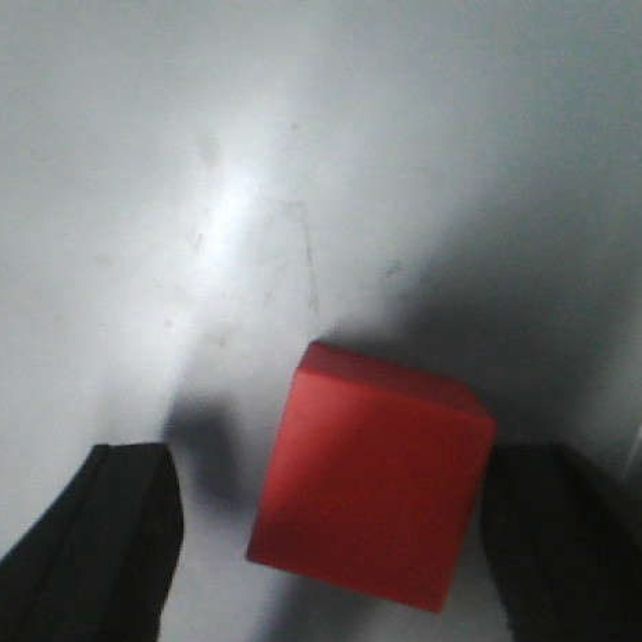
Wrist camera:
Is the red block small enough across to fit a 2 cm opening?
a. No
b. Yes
a.
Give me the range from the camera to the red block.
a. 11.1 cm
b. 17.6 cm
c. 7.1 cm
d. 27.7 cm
a.
